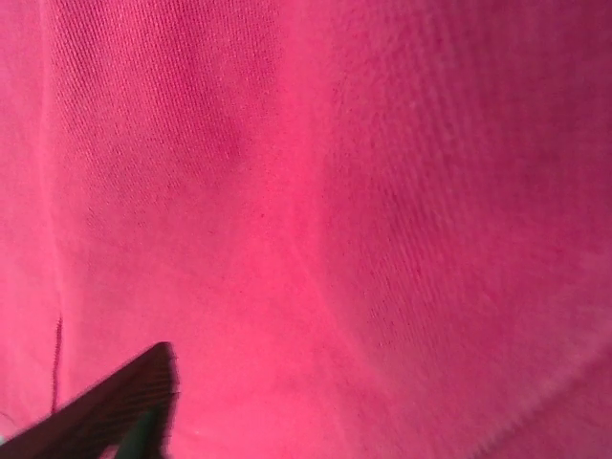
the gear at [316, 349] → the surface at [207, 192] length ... Not found.
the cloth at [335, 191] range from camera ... 0.138 meters.
